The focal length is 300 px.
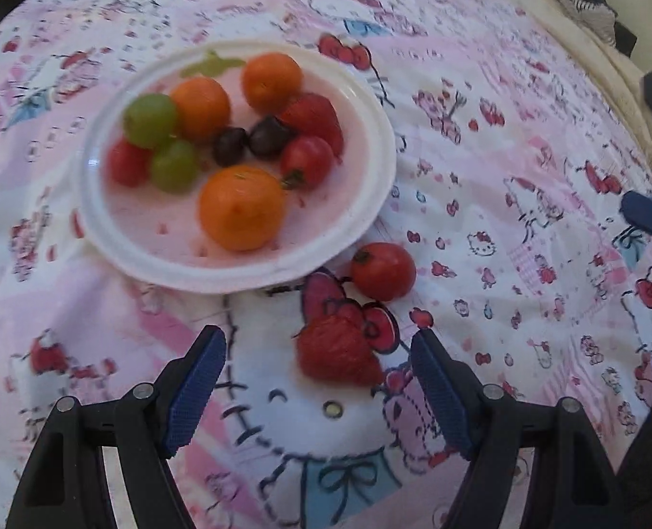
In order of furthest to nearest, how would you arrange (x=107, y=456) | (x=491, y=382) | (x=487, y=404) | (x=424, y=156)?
(x=424, y=156)
(x=491, y=382)
(x=107, y=456)
(x=487, y=404)

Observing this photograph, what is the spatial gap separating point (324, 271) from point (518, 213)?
144 millimetres

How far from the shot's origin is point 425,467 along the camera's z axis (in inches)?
4.56

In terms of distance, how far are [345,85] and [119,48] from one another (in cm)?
22.1

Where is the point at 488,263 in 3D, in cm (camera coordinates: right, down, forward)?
(10.1, 0.0, 16.4)

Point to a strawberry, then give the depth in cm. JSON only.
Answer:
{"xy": [336, 352], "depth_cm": 11.7}

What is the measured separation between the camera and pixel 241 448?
4.15 inches

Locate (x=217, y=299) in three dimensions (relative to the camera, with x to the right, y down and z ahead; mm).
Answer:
(-53, 18, 139)

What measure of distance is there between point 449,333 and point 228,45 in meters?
0.255

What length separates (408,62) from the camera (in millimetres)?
210

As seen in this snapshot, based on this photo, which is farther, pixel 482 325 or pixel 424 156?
pixel 424 156

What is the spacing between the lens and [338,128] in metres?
0.172

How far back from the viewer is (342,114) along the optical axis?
0.614 ft

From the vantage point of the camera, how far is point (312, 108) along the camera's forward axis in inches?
6.45

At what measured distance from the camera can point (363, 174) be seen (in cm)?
16.8

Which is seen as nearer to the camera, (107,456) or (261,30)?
(107,456)

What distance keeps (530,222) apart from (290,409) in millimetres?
195

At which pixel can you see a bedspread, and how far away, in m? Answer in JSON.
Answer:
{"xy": [484, 148], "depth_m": 0.202}

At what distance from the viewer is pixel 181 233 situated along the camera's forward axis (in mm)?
147

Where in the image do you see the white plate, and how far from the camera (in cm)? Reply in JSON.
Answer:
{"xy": [377, 170], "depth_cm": 16.3}

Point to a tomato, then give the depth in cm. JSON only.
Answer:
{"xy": [384, 270], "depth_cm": 13.8}
